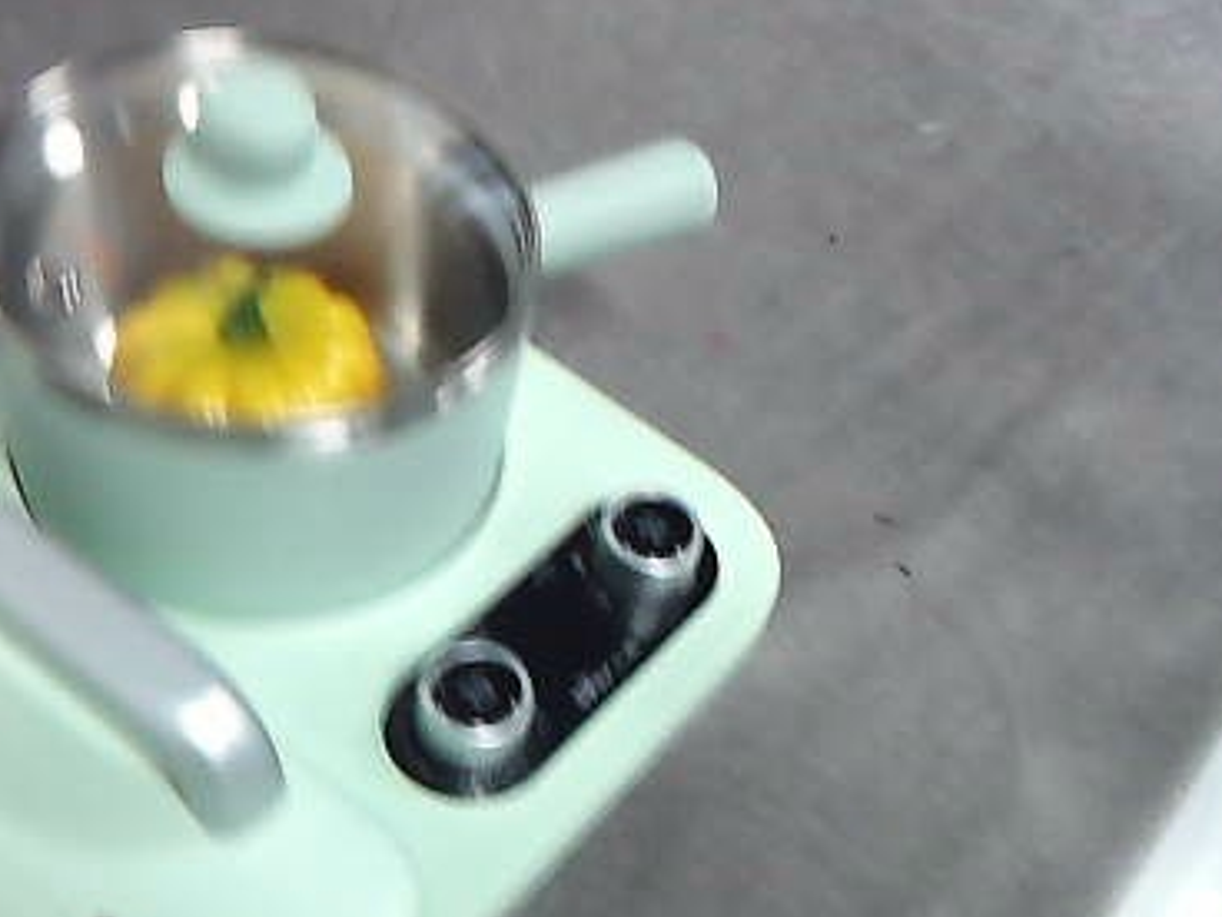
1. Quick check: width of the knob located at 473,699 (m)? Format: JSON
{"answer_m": 0.033}
